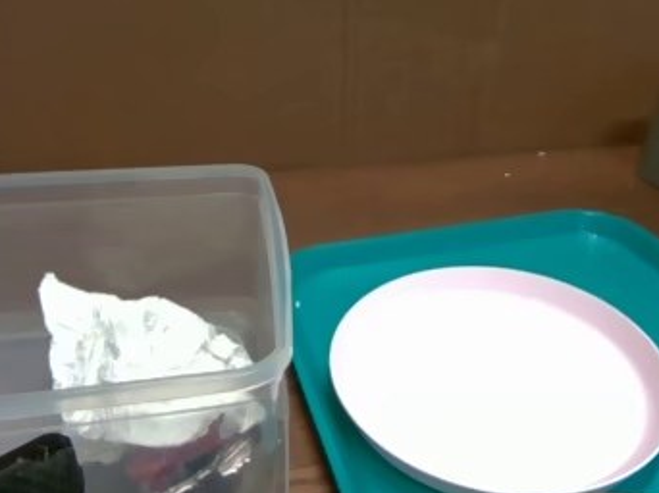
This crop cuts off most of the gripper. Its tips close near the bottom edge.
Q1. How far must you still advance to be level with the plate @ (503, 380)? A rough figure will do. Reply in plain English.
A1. In the gripper's forward direction, the gap from the tips to the plate @ (503, 380) measures 9 inches.

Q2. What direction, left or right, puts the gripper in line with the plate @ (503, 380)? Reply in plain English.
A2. Horizontally, the plate @ (503, 380) is offset from the gripper to the right.

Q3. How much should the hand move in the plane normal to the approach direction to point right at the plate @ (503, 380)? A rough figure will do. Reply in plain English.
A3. Aligning the claw with the plate @ (503, 380) in the gripper's frame takes 3 inches to the right and 6 inches down.

